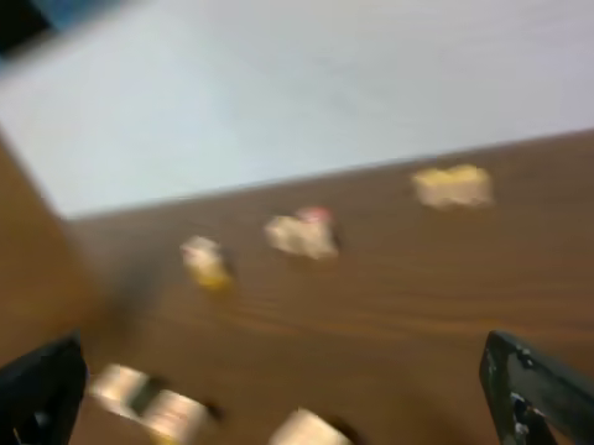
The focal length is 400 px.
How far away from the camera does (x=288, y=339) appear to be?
1.259ft

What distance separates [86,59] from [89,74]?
0.088ft

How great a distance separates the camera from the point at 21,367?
72 mm

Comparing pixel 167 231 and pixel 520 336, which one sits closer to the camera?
pixel 520 336

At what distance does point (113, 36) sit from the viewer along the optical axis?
2.220 feet

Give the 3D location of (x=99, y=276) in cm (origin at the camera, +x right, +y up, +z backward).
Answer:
(-34.6, -9.4, -68.4)

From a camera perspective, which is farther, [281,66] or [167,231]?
[167,231]

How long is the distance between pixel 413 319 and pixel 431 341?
30 mm

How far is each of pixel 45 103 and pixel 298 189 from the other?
59.5cm

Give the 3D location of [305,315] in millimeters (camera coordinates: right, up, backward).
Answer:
(7, -94, -404)

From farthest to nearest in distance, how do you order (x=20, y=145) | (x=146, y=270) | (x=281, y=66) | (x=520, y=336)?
(x=20, y=145), (x=146, y=270), (x=281, y=66), (x=520, y=336)

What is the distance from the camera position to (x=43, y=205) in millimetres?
1021

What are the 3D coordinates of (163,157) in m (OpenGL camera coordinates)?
(-0.262, 0.128, -0.775)

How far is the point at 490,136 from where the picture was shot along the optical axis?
0.53 m

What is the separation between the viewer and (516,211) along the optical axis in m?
0.43

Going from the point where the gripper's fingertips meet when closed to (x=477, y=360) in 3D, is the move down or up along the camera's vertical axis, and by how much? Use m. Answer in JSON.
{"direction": "down", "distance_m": 0.066}

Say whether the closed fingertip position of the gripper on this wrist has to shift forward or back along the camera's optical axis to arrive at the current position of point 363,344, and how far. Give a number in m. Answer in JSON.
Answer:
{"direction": "forward", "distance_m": 0.252}

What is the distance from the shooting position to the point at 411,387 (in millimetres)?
296

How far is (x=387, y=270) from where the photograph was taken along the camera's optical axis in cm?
42.4

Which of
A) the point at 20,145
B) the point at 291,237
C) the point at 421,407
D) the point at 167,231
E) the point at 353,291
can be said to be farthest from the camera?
the point at 20,145

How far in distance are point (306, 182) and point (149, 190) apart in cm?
37.0

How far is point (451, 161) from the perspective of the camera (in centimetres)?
57.1

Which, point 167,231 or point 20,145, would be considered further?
point 20,145

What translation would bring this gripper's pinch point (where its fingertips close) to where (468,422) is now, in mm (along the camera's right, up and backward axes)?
(115, -93, -166)

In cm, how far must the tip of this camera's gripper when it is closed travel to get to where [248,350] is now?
31.0

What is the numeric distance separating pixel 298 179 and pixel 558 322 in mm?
450

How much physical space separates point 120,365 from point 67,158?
2.123 feet
